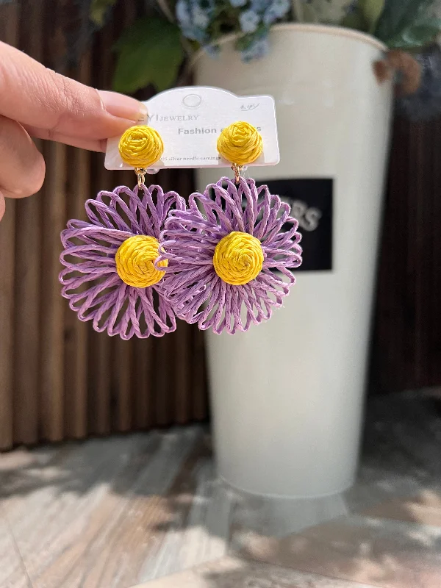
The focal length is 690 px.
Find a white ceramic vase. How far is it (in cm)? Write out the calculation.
Location: (327, 307)
Edge pixels: (287, 495), (327, 28)
Size in the image = √((327 - 287)² + (495 - 28)²) = 469 px
True size ≈ 31.8 cm
Distance = focal length · true size / size in the image = 690 · 31.8 / 469 = 46.8 cm
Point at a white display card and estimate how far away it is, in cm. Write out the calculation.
Location: (203, 127)
Edge pixels: (107, 142), (275, 117)
Size in the image = √((275 - 107)² + (142 - 117)²) = 170 px
True size ≈ 6.9 cm
Distance = focal length · true size / size in the image = 690 · 6.9 / 170 = 28.0 cm
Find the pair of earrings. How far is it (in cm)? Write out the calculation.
Location: (181, 248)
Edge pixels: (59, 276), (295, 221)
Size in the image = √((295 - 59)² + (276 - 221)²) = 242 px
True size ≈ 9.3 cm
Distance = focal length · true size / size in the image = 690 · 9.3 / 242 = 26.5 cm
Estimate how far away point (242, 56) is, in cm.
43.1
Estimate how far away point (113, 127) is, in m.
0.283
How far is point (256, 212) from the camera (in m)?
0.258
